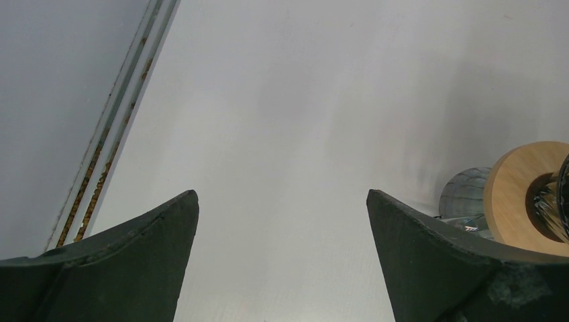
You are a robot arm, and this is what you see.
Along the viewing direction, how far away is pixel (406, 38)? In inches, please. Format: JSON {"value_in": 15.6}
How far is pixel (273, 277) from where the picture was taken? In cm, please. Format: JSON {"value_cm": 34.0}
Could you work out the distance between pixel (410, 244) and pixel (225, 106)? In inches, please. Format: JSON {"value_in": 12.5}
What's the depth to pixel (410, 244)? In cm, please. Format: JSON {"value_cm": 9.9}
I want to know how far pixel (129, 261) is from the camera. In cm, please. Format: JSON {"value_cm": 8.4}
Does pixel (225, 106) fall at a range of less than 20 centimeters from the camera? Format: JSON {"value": false}
